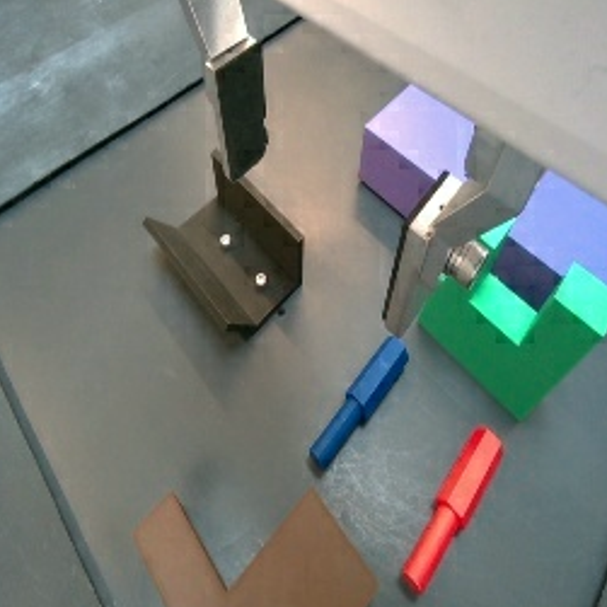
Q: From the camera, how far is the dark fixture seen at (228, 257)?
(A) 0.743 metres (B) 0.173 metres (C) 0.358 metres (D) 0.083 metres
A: (C) 0.358 metres
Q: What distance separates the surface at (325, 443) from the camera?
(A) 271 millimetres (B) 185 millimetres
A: (A) 271 millimetres
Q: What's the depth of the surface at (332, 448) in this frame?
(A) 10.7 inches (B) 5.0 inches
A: (A) 10.7 inches
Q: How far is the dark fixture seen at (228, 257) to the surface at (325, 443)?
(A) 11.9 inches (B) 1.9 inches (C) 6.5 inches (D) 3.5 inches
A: (C) 6.5 inches
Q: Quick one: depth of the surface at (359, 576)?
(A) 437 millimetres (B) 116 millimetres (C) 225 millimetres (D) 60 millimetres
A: (C) 225 millimetres
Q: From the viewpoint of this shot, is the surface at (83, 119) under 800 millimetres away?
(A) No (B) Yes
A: (B) Yes
